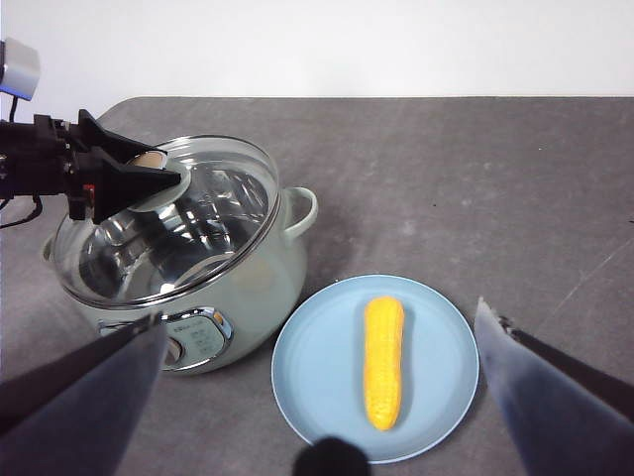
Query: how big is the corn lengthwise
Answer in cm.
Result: ~13.0 cm
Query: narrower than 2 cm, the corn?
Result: nope
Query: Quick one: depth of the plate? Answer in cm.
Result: ~45.4 cm
